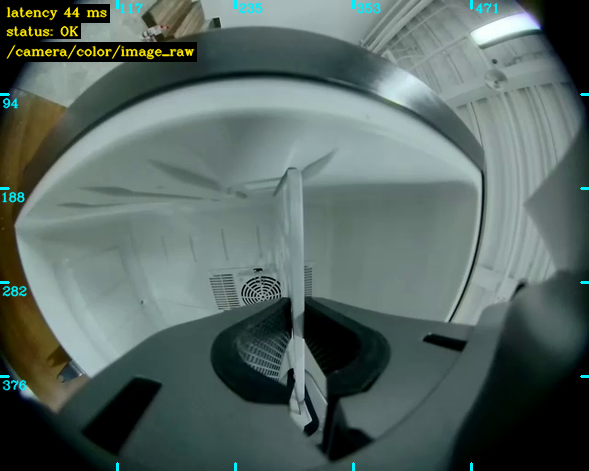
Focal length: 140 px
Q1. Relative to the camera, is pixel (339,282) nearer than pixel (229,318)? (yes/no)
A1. no

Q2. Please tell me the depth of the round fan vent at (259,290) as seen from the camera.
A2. 247 mm

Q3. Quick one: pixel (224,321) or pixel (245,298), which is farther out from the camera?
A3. pixel (245,298)

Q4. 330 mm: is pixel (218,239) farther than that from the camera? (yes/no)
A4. no

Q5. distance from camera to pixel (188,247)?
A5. 211 mm

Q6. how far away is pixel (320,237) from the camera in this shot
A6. 258 mm

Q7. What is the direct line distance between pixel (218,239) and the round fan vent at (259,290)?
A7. 119 mm

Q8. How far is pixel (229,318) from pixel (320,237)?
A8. 212 mm

